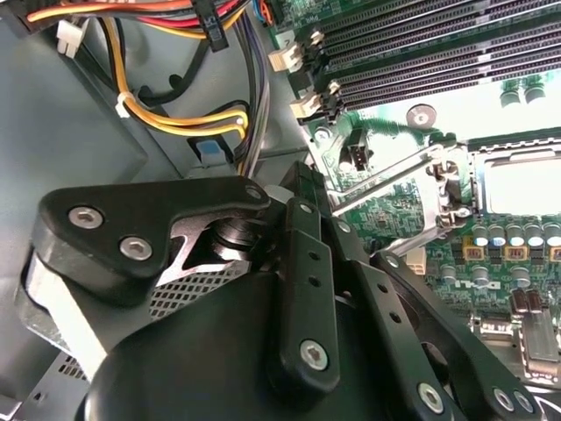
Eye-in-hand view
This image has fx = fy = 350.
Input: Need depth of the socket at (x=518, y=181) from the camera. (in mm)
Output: Looking through the camera, the socket at (x=518, y=181) is about 140 mm away.
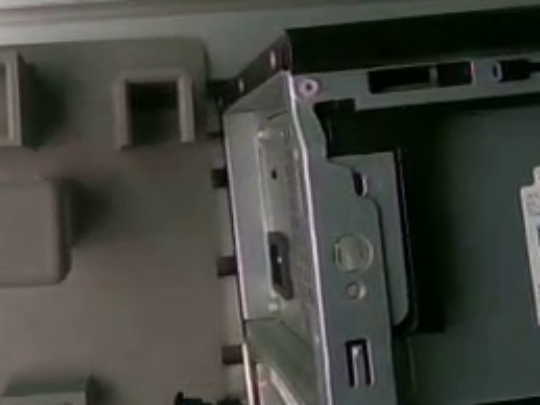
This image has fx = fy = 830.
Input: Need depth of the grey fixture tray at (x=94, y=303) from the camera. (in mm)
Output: Looking through the camera, the grey fixture tray at (x=94, y=303) is about 365 mm away.
